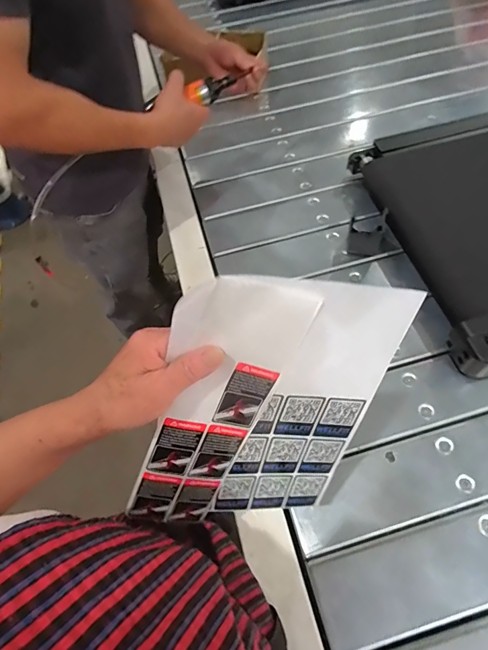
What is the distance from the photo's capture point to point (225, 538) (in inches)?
16.39

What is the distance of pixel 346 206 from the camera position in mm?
790

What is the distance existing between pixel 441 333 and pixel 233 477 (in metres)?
0.423

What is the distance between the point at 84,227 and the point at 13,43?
1.221 ft

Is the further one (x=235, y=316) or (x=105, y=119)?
(x=105, y=119)

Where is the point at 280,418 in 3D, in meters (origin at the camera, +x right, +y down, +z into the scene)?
(0.032, 0.080, 0.337)

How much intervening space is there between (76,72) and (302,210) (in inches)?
17.91

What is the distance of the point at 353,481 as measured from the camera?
0.528 m

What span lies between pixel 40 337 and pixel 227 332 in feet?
5.666

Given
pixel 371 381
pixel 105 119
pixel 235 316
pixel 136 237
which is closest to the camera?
pixel 235 316

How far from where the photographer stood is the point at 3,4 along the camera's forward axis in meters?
0.435

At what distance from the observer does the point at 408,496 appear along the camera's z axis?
515mm

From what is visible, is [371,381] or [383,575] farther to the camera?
[383,575]

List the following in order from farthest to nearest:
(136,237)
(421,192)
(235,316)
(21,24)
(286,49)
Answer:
1. (286,49)
2. (136,237)
3. (421,192)
4. (21,24)
5. (235,316)

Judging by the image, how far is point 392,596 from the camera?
1.534 feet

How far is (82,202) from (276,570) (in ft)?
2.285

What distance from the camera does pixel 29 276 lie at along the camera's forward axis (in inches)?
68.43

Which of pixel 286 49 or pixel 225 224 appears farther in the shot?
pixel 286 49

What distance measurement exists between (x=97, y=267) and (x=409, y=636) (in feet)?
2.673

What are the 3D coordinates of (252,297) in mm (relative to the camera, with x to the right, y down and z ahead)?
(5, -18, 256)

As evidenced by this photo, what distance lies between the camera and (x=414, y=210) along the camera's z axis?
758 mm

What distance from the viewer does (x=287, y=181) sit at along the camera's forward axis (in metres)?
0.840

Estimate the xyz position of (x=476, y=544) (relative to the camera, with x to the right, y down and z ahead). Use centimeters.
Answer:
(28.2, 26.5, 48.1)
